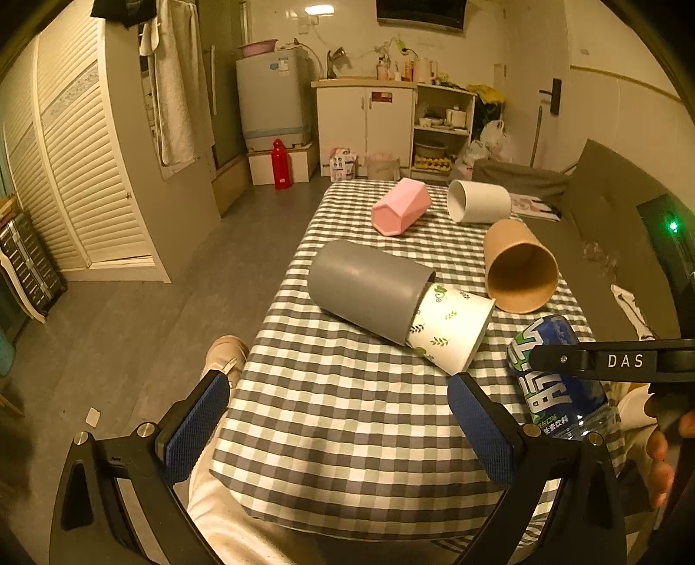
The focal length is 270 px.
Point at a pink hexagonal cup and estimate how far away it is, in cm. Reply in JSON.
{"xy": [400, 206], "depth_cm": 33.9}
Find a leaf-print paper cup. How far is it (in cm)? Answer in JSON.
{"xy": [452, 326], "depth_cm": 17.6}
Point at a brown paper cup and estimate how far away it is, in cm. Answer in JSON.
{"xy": [519, 269], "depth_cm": 29.2}
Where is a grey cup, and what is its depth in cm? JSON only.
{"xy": [369, 289], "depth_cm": 20.9}
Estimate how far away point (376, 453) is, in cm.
16.3
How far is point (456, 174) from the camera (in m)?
1.770
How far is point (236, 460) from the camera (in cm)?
16.0
